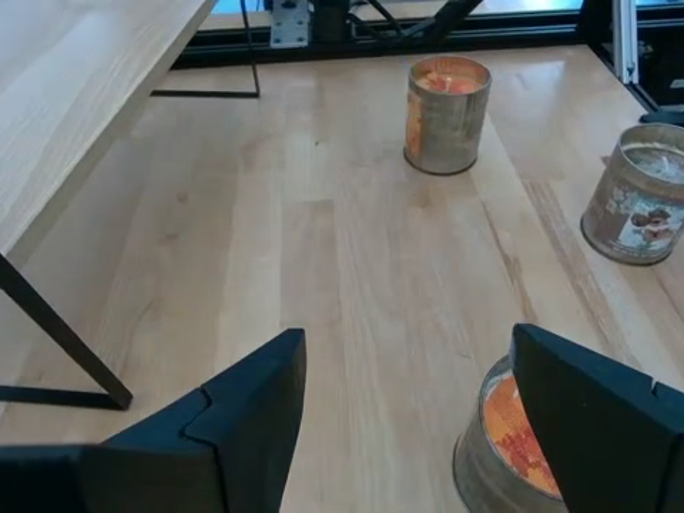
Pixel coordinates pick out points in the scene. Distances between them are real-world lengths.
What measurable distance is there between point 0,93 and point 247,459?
13.76 inches

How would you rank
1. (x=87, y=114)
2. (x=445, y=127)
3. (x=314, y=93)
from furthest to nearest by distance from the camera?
1. (x=314, y=93)
2. (x=445, y=127)
3. (x=87, y=114)

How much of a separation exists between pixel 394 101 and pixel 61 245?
384 mm

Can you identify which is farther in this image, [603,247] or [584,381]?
[603,247]

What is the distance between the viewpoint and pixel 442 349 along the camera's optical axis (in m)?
0.333

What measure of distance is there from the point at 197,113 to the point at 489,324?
41.8 centimetres

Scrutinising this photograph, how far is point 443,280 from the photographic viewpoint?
374 mm

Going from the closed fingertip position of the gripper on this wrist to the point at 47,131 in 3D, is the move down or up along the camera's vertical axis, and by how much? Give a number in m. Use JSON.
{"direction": "up", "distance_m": 0.094}

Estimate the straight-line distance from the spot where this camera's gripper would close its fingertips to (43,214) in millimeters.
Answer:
211

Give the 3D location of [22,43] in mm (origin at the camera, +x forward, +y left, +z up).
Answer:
(363, 244, 163)

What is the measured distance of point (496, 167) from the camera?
465 millimetres

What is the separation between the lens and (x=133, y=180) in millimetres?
481

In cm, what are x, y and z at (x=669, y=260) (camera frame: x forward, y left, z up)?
(37.4, -27.6, -0.3)

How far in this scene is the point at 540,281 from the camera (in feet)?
1.206

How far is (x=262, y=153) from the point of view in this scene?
0.501m

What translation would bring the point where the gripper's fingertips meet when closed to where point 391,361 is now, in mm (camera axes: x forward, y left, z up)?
(220, -20, -55)

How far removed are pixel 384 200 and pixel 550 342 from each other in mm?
358

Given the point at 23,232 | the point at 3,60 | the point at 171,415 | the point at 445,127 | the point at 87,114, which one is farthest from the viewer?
the point at 445,127

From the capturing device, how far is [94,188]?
475mm

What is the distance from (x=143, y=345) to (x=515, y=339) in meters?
0.313

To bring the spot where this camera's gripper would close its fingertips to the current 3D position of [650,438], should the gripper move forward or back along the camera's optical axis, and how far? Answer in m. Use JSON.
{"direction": "back", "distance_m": 0.049}

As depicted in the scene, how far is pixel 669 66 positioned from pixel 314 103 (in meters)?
0.529

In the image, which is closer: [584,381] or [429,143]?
[584,381]

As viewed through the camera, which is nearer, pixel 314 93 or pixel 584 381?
pixel 584 381

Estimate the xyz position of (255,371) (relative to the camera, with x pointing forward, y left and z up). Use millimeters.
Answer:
(81, 15, -20)

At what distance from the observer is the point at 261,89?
0.589 m

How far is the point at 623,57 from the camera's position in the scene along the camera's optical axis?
56.8 cm
